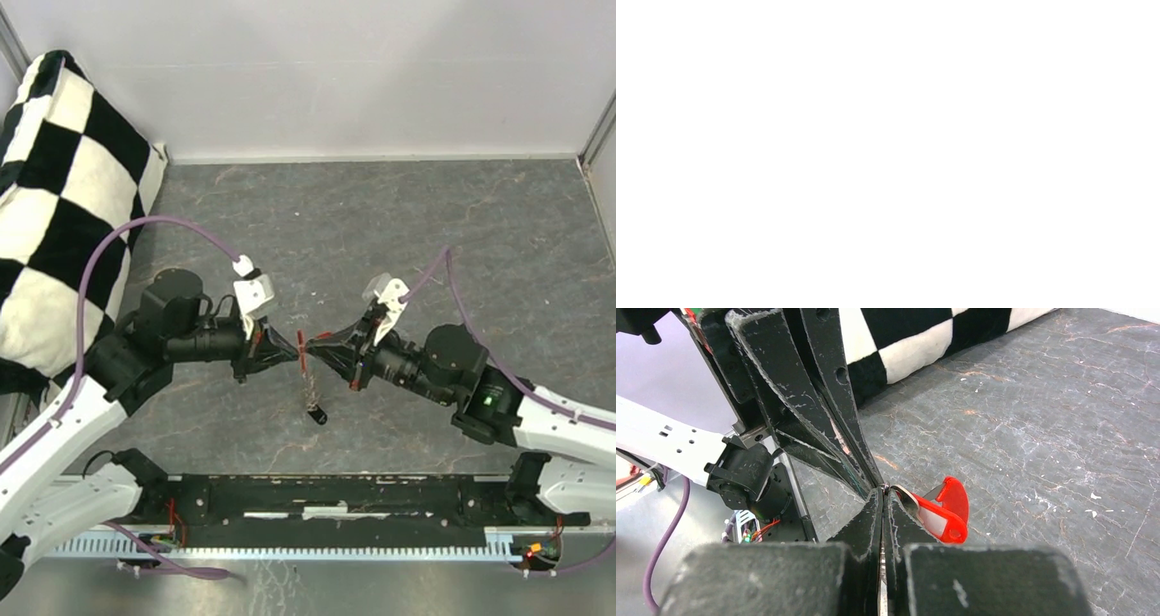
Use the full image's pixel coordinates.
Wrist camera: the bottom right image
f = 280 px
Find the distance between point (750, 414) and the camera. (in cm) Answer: 17.8 centimeters
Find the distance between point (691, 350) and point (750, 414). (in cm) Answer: 52.1 centimeters
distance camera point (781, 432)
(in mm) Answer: 176 millimeters
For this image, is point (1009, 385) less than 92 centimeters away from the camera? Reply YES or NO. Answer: YES
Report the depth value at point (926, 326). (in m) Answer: 0.486 meters
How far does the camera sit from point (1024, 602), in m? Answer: 0.029 meters
